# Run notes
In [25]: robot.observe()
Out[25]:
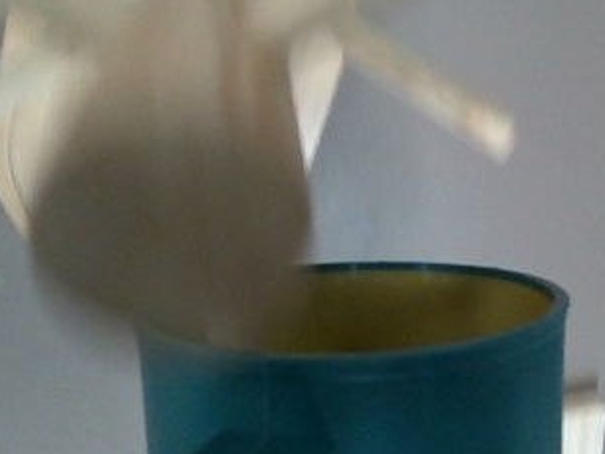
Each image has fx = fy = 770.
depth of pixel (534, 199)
From the viewpoint of this photo, pixel (534, 199) is 40.0 centimetres away.
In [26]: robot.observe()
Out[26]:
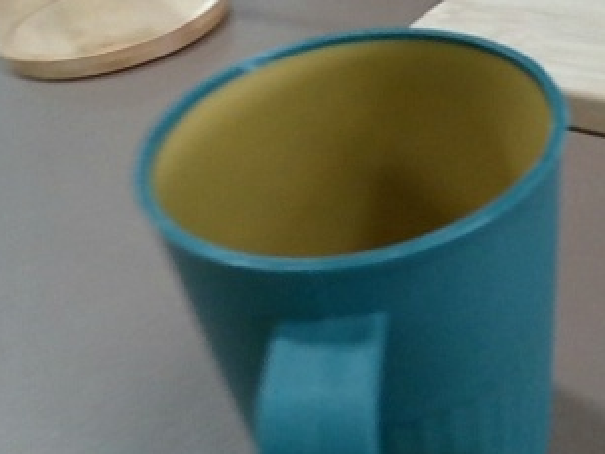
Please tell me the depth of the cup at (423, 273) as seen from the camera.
Measured from the camera, the cup at (423, 273) is 12.2 centimetres away.
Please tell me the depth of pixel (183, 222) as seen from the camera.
The camera is separated from pixel (183, 222) by 15.9 centimetres.
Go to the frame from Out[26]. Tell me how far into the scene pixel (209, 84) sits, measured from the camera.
Along the camera's viewing axis, pixel (209, 84) is 17.2 centimetres out.
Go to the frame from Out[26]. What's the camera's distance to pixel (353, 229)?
The camera is separated from pixel (353, 229) by 20.0 centimetres.
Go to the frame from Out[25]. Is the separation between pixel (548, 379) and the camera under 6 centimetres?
no
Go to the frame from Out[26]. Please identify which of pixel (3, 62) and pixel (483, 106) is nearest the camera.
In the depth comparison of pixel (3, 62) and pixel (483, 106), the closer one is pixel (483, 106).
